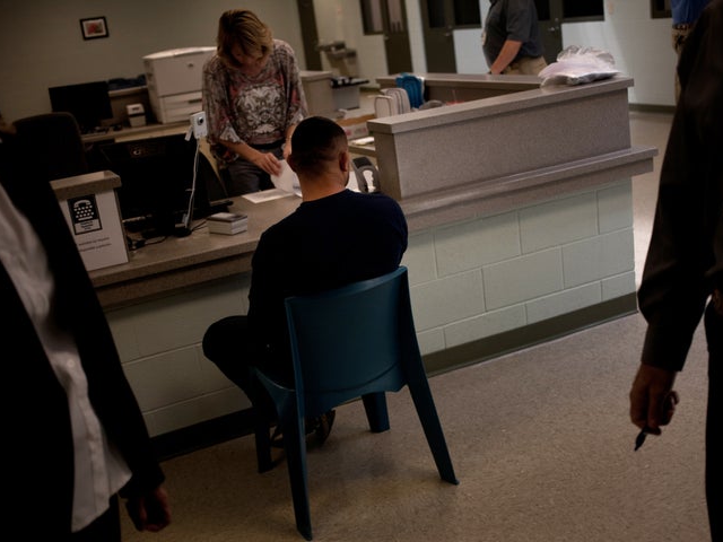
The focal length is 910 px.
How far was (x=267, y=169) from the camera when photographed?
384 centimetres

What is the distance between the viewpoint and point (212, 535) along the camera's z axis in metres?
2.62

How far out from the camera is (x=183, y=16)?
12.1 meters

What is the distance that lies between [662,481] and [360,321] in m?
0.98

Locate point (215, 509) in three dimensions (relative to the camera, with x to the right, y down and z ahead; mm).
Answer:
(-445, 727, 2771)

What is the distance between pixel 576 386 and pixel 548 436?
394 mm

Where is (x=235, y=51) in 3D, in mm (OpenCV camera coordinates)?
(-521, -909, 3770)

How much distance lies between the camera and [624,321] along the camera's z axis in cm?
381

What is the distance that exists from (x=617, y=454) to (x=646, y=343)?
1.44 m

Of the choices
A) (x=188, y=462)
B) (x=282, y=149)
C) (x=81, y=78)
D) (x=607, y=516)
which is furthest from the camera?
(x=81, y=78)

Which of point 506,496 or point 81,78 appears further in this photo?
point 81,78

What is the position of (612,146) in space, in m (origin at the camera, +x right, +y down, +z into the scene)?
(1.00, -0.50, 3.61)

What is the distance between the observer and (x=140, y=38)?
11.8 metres

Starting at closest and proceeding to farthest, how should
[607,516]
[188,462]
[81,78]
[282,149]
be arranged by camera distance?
[607,516]
[188,462]
[282,149]
[81,78]

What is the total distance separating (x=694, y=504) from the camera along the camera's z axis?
244 centimetres

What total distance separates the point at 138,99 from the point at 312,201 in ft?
16.1

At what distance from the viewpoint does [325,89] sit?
626 centimetres

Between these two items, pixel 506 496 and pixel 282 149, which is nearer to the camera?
pixel 506 496

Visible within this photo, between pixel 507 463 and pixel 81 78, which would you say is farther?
pixel 81 78

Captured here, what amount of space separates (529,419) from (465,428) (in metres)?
0.21

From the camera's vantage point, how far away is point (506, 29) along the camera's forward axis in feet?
17.4

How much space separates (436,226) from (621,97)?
36.8 inches

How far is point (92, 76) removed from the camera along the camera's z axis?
1166cm
